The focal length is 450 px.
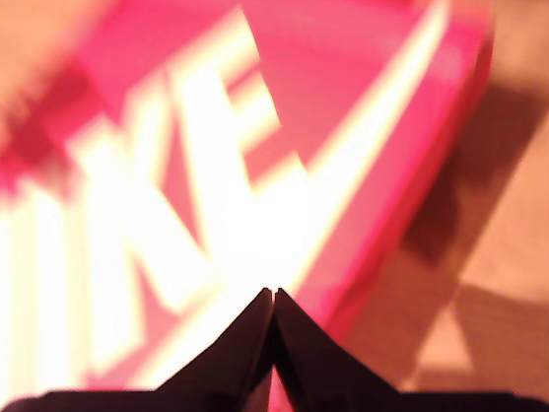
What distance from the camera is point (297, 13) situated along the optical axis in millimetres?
214

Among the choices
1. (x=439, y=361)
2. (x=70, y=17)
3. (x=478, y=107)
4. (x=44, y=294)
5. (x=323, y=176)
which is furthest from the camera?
(x=70, y=17)

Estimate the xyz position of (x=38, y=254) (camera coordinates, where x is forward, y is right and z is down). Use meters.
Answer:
(0.216, -0.114, 0.024)

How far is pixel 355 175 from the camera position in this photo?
177mm

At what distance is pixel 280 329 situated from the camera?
0.347ft

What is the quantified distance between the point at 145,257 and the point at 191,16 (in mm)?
129

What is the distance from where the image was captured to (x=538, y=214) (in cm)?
25.3

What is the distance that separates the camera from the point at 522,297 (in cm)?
24.2

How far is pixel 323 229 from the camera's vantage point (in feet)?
0.567

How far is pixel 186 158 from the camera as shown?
205 millimetres

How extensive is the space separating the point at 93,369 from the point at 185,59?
151 mm

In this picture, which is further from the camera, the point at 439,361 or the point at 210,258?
the point at 439,361

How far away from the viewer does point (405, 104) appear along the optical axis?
0.182m

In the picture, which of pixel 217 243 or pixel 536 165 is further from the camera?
pixel 536 165

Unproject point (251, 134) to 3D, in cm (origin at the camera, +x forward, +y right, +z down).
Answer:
(19.9, -1.0, -3.2)

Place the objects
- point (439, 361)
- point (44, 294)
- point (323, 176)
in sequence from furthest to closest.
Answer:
point (439, 361) > point (44, 294) > point (323, 176)

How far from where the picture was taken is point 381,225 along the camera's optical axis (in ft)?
0.555

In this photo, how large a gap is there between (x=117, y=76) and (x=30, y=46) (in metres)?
0.273

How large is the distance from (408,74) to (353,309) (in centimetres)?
10.4

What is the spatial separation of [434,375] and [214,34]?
21.1cm

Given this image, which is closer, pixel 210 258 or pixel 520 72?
pixel 210 258

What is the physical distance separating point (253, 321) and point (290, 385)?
0.056ft

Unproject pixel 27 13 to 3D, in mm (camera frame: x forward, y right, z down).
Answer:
(460, -256, -200)
